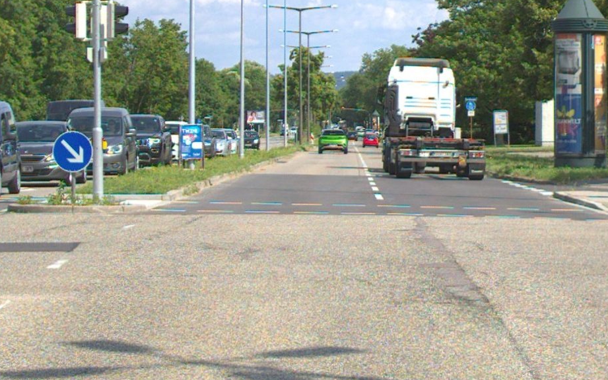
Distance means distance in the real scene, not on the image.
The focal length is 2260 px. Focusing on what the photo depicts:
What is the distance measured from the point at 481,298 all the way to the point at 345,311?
1406mm

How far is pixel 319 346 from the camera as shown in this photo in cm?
1345

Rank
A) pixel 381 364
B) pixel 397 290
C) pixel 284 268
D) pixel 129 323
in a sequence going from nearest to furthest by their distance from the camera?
pixel 381 364 → pixel 129 323 → pixel 397 290 → pixel 284 268

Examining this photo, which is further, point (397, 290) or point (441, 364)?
point (397, 290)

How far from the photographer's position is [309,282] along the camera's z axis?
17.8 metres

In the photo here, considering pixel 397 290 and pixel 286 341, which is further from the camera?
pixel 397 290

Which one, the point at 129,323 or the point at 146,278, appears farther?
the point at 146,278

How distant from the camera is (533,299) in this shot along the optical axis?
1626 cm

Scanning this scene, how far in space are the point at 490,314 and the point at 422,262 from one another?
187 inches

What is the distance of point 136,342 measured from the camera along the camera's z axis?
13467 mm

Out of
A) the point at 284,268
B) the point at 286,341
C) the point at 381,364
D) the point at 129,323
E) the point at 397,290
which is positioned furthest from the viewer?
the point at 284,268

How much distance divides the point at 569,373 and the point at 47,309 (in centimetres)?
448

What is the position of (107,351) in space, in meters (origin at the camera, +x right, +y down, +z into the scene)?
(-1.14, 0.93, 13.14)

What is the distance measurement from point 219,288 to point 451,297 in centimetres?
181

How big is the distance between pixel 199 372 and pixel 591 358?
7.67 ft

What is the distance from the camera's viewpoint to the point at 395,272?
1881 cm

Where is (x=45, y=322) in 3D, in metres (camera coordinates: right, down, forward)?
(-1.65, 0.84, 14.46)

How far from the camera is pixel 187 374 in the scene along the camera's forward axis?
1199cm

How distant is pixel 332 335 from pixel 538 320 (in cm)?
166

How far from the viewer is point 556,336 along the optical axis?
46.2 ft

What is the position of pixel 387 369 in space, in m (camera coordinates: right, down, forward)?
(0.46, 0.98, 12.52)

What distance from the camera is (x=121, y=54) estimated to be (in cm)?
3556

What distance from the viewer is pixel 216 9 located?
57.8 m
